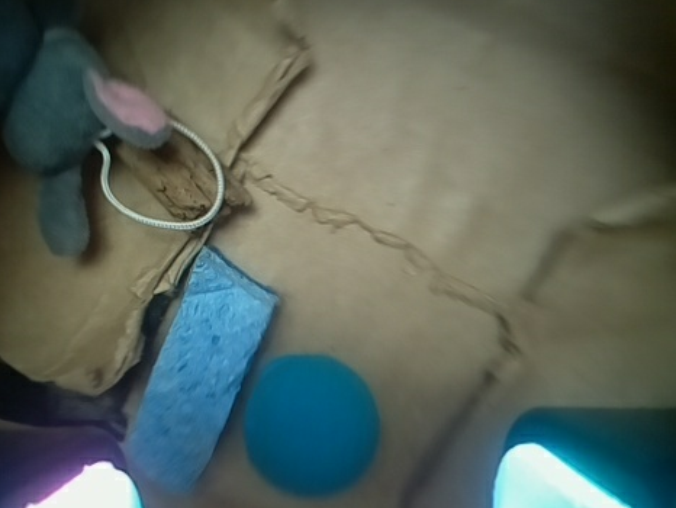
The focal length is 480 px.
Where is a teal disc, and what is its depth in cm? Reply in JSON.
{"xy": [314, 424], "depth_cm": 16.1}
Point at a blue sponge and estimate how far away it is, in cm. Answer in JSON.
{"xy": [199, 365], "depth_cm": 14.0}
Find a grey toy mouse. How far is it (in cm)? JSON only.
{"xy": [67, 103], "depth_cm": 12.2}
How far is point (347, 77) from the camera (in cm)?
15.2
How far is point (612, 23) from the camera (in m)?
0.133
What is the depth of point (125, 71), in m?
0.153
